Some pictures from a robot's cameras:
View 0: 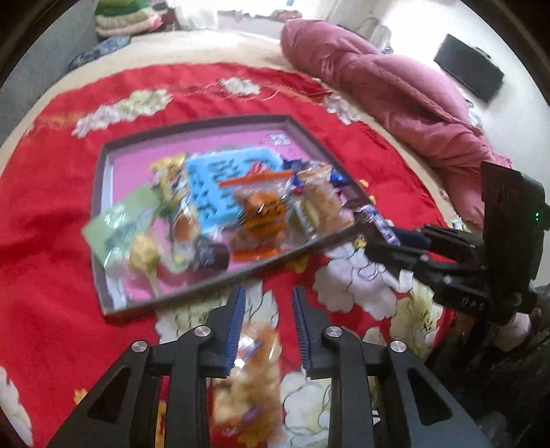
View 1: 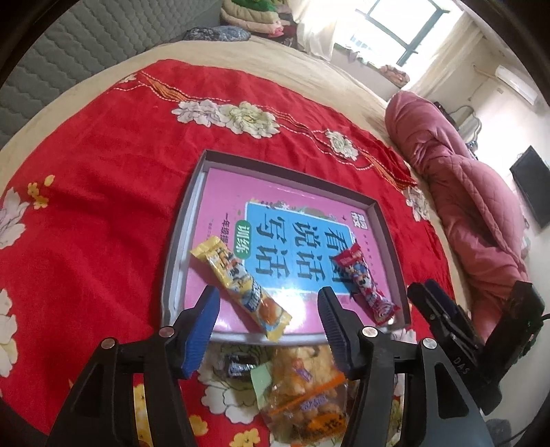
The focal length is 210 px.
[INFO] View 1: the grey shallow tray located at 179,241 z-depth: 19.6 cm
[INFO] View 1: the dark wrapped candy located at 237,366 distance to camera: 15.4 cm
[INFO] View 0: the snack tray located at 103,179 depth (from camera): 18.7 cm
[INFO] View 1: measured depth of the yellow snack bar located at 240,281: 19.0 cm
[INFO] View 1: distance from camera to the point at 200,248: 19.6 cm
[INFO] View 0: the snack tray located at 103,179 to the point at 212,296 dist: 19.1 cm
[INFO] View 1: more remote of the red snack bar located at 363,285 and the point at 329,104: the point at 329,104
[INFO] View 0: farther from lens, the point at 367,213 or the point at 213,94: the point at 213,94
